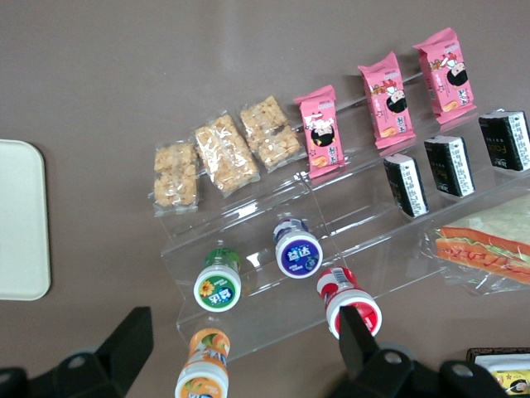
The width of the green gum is 5.1 cm.
